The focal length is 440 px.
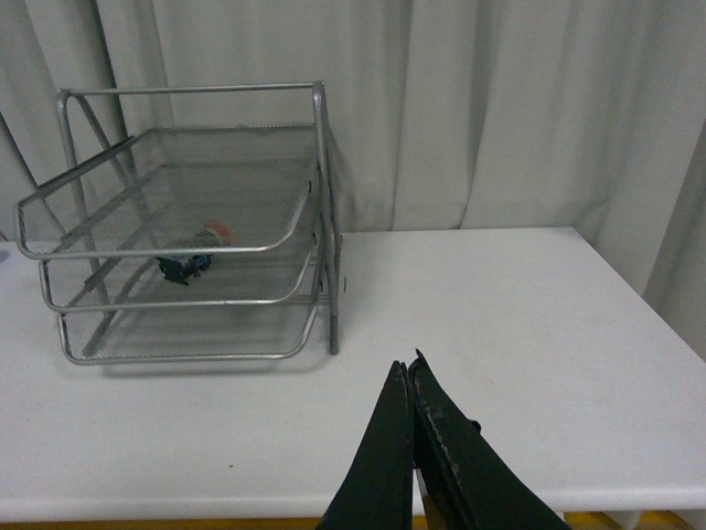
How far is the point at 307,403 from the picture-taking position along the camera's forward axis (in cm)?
42.7

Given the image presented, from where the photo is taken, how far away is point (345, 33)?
22.09 inches

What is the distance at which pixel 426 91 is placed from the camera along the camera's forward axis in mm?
596

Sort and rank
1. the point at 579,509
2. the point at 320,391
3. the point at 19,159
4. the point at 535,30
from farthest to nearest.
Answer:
the point at 19,159, the point at 535,30, the point at 320,391, the point at 579,509

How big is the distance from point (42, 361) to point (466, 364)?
18.39 inches

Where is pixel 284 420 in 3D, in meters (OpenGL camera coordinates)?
(-0.065, -0.141, -0.411)

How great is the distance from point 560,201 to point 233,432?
0.584m

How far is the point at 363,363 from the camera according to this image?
0.471m

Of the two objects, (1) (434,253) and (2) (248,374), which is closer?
(2) (248,374)

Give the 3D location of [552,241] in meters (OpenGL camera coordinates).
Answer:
(0.308, 0.045, -0.679)

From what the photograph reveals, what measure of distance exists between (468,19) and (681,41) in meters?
0.268

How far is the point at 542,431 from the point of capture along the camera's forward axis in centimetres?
39.5

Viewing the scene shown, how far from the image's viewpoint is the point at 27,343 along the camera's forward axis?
0.509m

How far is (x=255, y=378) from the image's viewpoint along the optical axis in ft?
1.498

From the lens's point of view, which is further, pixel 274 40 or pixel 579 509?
pixel 274 40

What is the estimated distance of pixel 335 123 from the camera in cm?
62.3

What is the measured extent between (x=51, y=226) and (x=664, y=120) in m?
0.777

